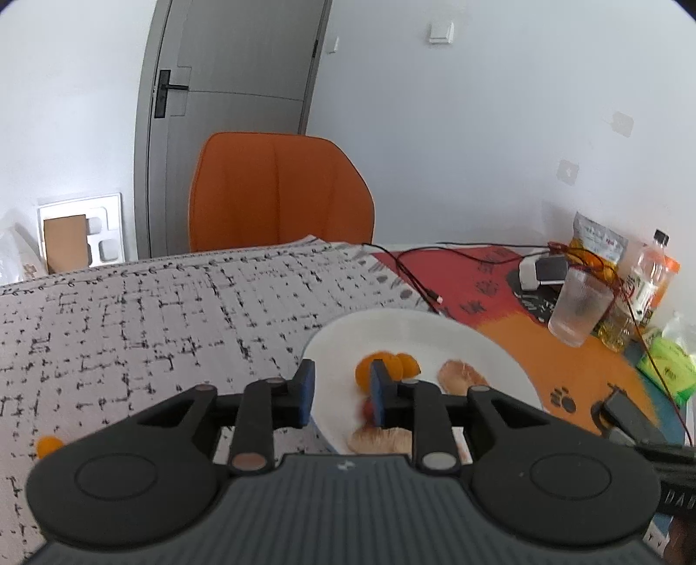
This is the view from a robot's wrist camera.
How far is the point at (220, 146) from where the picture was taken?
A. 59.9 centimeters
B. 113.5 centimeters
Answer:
A.
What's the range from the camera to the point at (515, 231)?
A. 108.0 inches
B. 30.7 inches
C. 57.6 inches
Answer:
B.
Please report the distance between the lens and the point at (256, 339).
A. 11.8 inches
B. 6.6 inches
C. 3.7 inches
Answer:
A.
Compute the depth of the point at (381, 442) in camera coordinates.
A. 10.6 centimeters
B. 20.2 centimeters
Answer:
B.
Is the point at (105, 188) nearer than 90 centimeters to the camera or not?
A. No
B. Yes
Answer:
A.
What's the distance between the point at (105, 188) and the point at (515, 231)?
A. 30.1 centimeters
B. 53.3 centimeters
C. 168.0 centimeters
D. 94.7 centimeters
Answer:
C.
